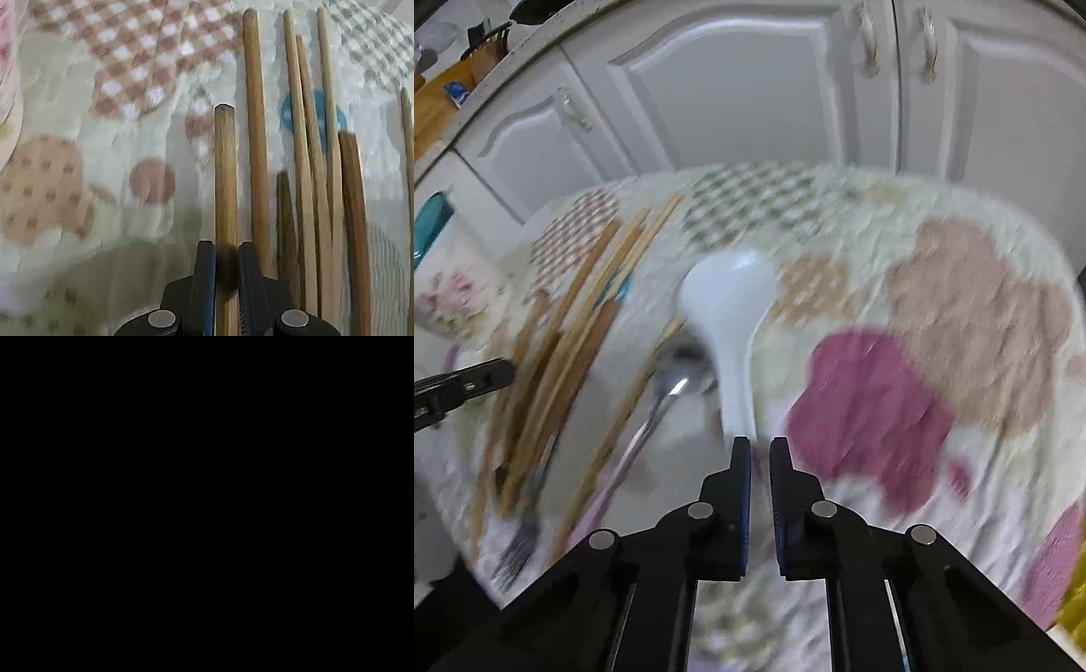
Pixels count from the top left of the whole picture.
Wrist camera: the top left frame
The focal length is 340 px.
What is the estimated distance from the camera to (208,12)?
7.67 inches

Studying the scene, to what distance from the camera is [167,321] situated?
75 millimetres

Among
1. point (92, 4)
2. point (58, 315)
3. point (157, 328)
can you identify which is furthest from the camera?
point (92, 4)

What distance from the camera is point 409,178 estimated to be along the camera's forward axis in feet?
0.605

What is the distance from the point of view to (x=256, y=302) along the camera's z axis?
0.085m

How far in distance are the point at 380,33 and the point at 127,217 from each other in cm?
23.8

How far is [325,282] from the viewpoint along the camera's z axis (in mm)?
141

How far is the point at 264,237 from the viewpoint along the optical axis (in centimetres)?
14.4

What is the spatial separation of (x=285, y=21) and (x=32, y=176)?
17.7cm

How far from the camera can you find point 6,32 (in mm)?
87

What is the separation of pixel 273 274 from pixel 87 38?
14.9 cm

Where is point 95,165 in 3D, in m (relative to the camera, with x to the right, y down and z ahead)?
(-0.047, -0.001, 0.141)

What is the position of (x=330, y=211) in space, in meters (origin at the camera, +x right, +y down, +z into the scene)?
(0.059, 0.021, 0.158)

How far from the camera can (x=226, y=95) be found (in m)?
0.173

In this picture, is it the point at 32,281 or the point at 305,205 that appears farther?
the point at 305,205

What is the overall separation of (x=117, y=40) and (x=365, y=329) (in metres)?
0.191

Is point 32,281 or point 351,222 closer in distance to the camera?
point 32,281
